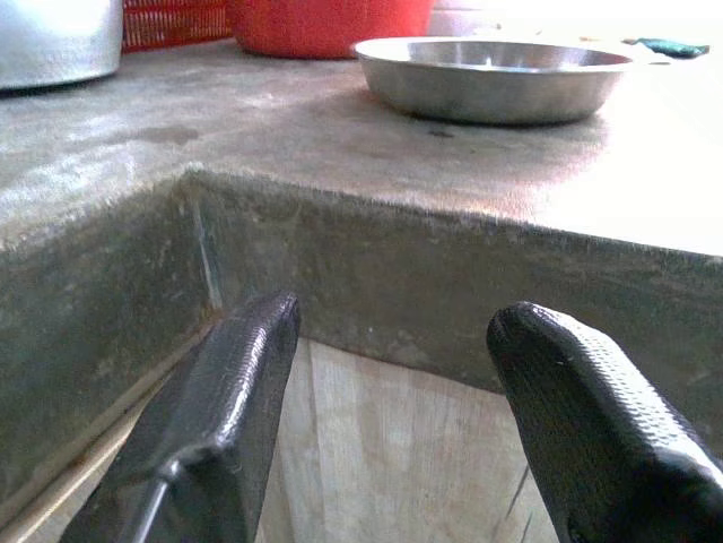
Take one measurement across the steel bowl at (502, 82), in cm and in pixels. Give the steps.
True span ≈ 13.5 cm
Edges: (363, 73), (611, 89)
Span in the image = √((611 − 363)² + (89 − 73)²) = 249 px
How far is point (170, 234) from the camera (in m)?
0.185
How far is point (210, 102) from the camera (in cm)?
30.1
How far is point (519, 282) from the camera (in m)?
0.156
